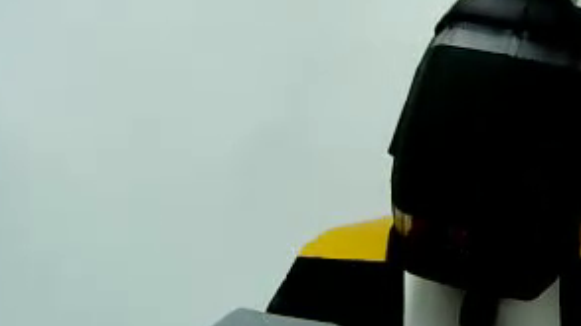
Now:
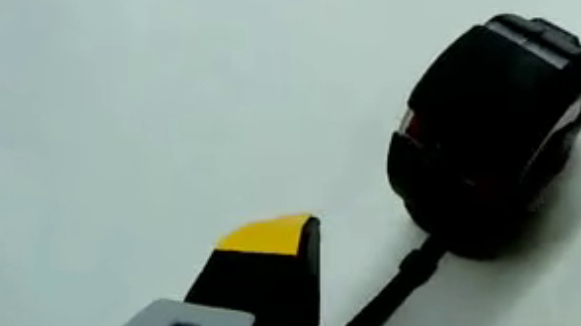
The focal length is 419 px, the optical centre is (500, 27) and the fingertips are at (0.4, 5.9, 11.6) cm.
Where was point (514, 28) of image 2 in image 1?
[492, 25]
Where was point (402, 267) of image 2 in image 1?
[462, 325]
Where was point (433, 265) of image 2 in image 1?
[493, 313]
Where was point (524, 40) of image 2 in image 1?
[515, 41]
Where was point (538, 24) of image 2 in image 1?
out of view
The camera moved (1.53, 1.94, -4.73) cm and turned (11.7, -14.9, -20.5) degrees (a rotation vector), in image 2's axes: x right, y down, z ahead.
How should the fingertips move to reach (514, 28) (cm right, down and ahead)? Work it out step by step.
In image 1: (492, 25)
Lens distortion: small
Without the rotation = (492, 25) rotated by (-11.7, 14.9, 20.5) degrees = (587, 129)
Disparity in y = 129 - 28 = 101 px
Pixels from centre = 129 - 27 = 102 px
Depth = (focal length · move down - pixels from centre · move ahead) / disparity = (419 · 1.94 - 102 · (-4.73)) / 101 = (812.86 - (-482.46)) / 101 = 1295.32 / 101 = 12.8 cm
Right of the camera = (x - centre x) · depth / focal length = (514 - 500) · 12.8 / 419 = 0.4 cm
Down from the camera = (y - centre y) · depth / focal length = (28 - 27) · 12.8 / 419 = 0.0 cm
Offset = (right, down, depth) - fingertips = (0.4, 0.0, 12.8) - (0.4, 5.9, 11.6) = (0.0, -5.9, 1.2) cm
If I closed now, would that point be between the fingertips? no
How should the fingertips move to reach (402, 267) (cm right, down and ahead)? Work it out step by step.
In image 1: (462, 325)
Lens distortion: too large to triangulate
Depth by eye ≈ 14.6 cm
Right of the camera ≈ -4.0 cm
Down from the camera ≈ 9.7 cm
Offset = (right, down, depth) - fingertips = (-4.0, 9.7, 14.6) - (0.4, 5.9, 11.6) = (-4.4, 3.8, 3.0) cm
If I closed now, would that point be between the fingertips? no
